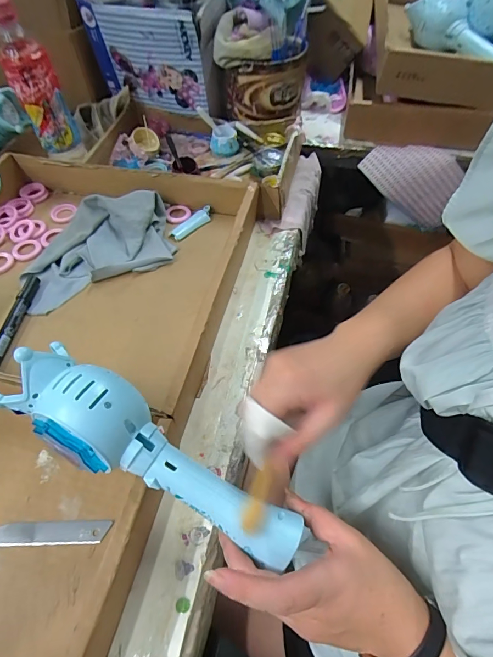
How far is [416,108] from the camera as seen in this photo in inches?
24.06

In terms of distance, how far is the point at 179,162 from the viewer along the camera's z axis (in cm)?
57.1

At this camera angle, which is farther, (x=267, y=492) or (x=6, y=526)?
(x=6, y=526)

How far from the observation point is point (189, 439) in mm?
357

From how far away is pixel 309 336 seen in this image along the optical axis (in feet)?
3.401

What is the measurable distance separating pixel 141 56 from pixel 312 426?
598mm

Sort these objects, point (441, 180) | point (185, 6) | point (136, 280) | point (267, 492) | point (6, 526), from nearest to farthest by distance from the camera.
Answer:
point (267, 492) < point (6, 526) < point (136, 280) < point (185, 6) < point (441, 180)

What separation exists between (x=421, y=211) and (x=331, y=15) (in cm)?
35.8

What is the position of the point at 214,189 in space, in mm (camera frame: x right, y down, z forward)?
(-44, -185, 524)

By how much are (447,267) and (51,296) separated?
0.439 m

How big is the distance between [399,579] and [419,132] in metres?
0.645

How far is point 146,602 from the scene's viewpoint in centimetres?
27.2

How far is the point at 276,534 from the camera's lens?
24.9 cm

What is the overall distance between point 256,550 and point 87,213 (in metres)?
0.437

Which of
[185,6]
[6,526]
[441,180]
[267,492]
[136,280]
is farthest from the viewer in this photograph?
[441,180]

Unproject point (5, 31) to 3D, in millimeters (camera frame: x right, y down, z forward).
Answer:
(-286, -348, 471)

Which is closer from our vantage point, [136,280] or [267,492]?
[267,492]

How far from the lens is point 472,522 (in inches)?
8.41

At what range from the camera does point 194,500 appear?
256mm

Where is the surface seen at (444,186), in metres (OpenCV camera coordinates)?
(0.343, -0.242, 0.681)

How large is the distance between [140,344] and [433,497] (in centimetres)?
31.2

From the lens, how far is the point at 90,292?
0.460 meters

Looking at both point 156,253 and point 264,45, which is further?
point 264,45
